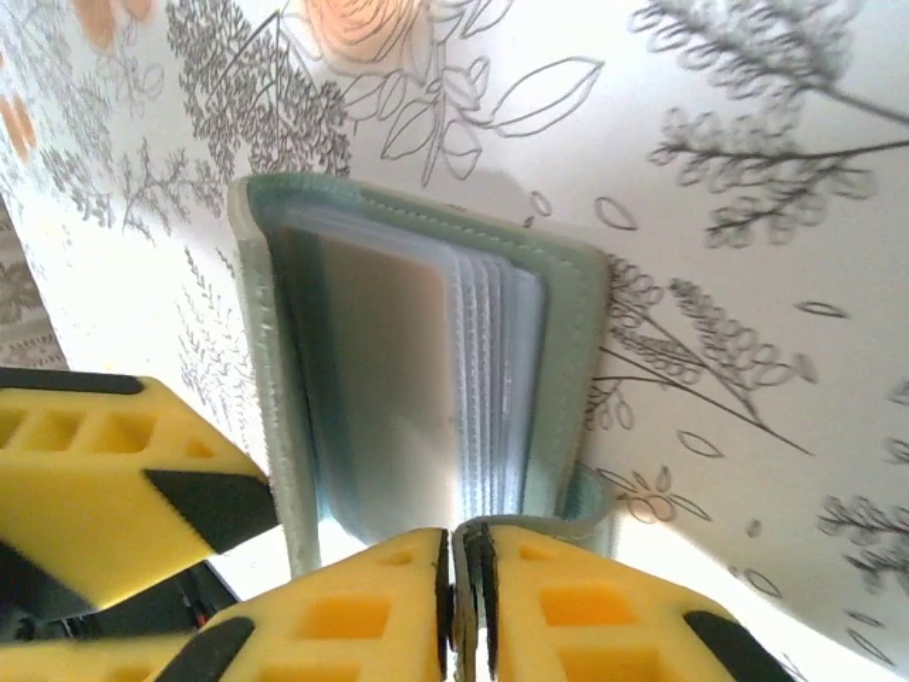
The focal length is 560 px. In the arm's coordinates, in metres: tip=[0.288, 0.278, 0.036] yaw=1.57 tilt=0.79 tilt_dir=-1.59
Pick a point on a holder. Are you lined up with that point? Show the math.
Holder: pixel (426, 355)
Where the gripper would land if lowered vertically: (519, 509)
Error right in the picture ≈ -0.020 m
Error up in the picture ≈ 0.026 m
Picture right, in the arm's axes = (cos(yaw), sin(yaw)) = (cos(1.57), sin(1.57)) = (0.001, 1.000)
Picture up, in the arm's axes = (-sin(yaw), cos(yaw)) = (-1.000, 0.001)
Move = error right · picture right + error up · picture up = -0.020 · (0.001, 1.000) + 0.026 · (-1.000, 0.001) = (-0.026, -0.020) m
Target = tip + move = (0.288, 0.278) + (-0.026, -0.020) = (0.262, 0.258) m
Length of the move = √((-0.026)² + (-0.020)²) = 0.033 m
Lined up (within 0.02 m)? 0.033 ≥ 0.02, so no
